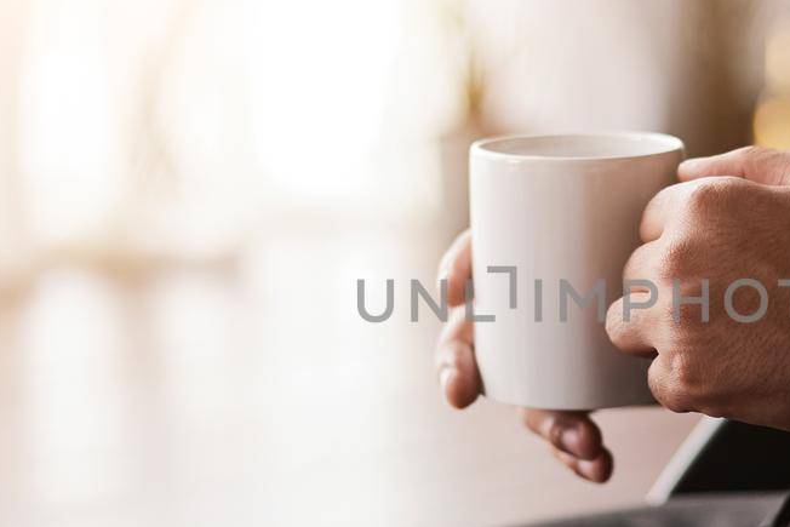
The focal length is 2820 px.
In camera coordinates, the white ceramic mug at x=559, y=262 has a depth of 39.2 in.
